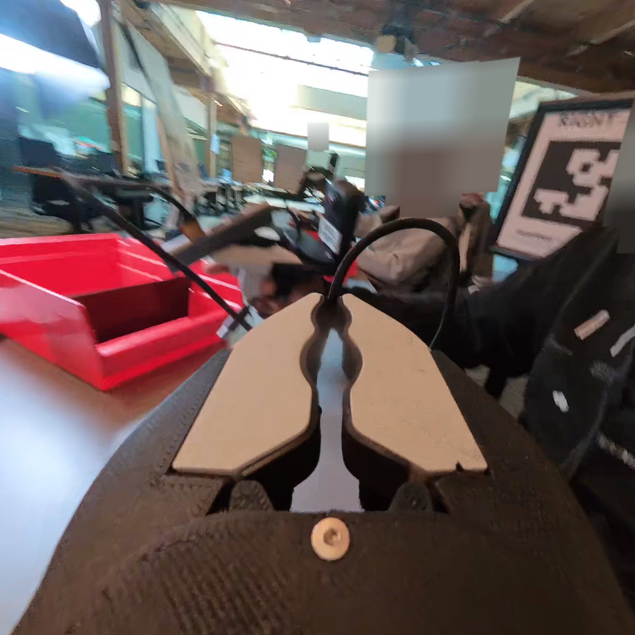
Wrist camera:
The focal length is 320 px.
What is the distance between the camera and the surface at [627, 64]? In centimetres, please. 404.6
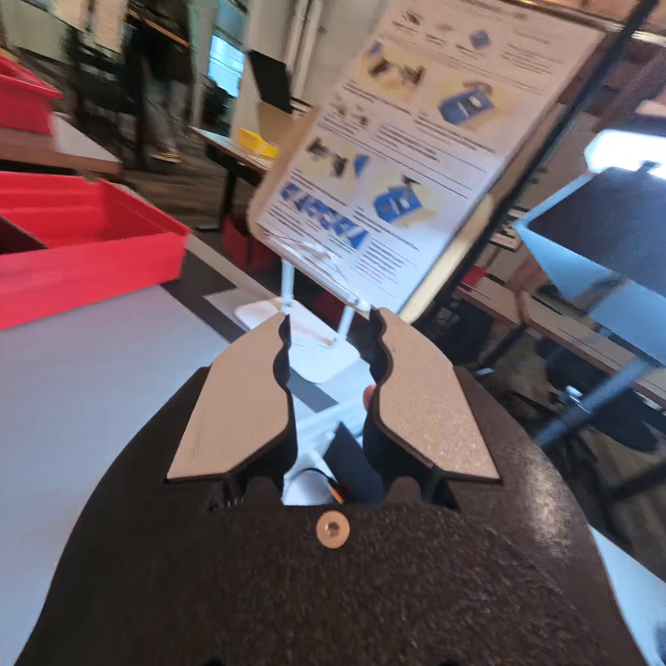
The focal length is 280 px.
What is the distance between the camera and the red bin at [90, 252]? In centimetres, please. 36.1
